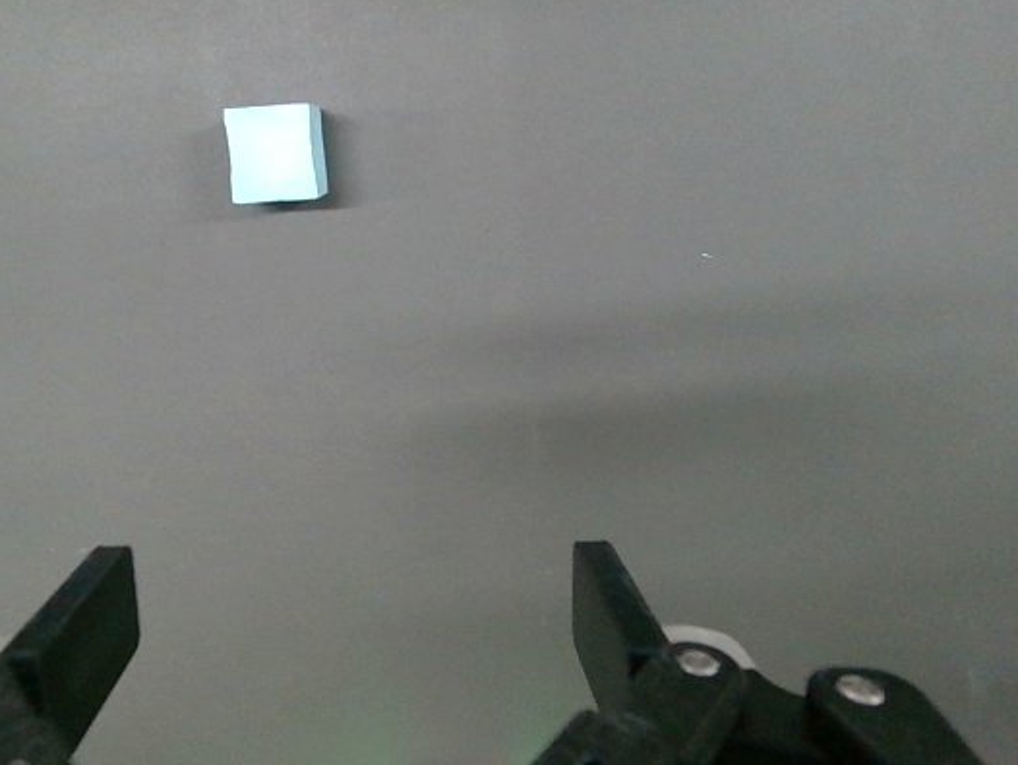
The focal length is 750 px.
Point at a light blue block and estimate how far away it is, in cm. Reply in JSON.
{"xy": [275, 146], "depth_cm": 50.5}
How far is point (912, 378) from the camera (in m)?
0.579
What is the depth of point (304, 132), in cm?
49.9
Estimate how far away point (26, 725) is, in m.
0.090
